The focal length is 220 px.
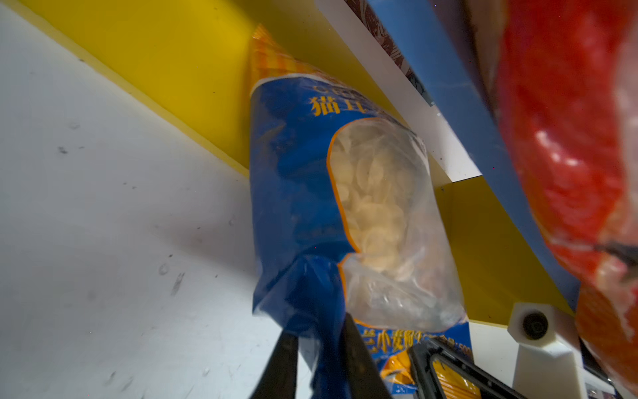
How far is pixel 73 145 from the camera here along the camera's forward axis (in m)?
0.11

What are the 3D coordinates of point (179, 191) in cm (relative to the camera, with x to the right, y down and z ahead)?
(-8.5, -0.2, 13.9)

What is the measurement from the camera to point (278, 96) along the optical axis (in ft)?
0.46

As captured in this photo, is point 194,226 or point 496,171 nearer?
point 496,171

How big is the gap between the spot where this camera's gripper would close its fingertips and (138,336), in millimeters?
95

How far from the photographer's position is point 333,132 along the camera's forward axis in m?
0.13

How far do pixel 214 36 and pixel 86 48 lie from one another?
7.3 centimetres

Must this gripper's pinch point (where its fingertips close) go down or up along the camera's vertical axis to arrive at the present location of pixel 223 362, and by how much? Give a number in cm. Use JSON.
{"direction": "down", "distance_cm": 4.4}

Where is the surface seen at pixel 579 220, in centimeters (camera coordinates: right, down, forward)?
(7.5, 0.7, 6.4)

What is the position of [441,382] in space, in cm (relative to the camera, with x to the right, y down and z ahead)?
(8.0, 11.4, 14.5)

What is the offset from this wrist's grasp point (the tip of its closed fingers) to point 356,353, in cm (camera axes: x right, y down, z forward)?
(1.3, -0.4, -2.4)

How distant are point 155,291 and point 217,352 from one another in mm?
50

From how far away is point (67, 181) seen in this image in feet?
0.36

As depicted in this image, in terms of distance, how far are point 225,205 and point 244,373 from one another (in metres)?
0.10

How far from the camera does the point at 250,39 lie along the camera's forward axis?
0.584 ft

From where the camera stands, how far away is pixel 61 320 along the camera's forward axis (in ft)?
0.33

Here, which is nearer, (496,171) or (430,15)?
(430,15)

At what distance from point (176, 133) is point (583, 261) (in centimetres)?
20.3

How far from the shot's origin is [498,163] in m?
0.09

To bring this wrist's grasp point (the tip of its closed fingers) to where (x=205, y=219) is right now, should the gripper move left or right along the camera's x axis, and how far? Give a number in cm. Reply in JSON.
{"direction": "left", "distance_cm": 7.2}

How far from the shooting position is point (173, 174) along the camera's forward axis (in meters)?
0.14

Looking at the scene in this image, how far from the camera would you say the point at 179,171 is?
141 mm

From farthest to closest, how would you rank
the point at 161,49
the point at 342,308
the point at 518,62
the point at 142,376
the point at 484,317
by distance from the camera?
the point at 484,317
the point at 161,49
the point at 142,376
the point at 342,308
the point at 518,62

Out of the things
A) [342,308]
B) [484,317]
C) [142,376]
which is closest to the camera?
[342,308]

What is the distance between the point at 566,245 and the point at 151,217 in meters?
0.19

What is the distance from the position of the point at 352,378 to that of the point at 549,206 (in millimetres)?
75
